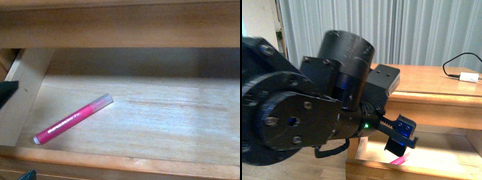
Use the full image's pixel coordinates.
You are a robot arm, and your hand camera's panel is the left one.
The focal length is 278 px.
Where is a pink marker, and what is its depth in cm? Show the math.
Position in the image: (73, 119)
Edge pixels: (34, 143), (111, 96)
Span in pixels = sqrt((111 - 34)**2 + (143 - 96)**2) = 90 px
Actual span ~ 13.2 cm
Depth = focal length * actual span / span in pixels = 278 * 13.2 / 90 = 40.8 cm
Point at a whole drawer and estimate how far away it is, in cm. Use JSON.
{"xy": [144, 166], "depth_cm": 24.8}
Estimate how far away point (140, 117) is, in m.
0.402
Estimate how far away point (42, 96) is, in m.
0.454
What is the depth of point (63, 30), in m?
0.320
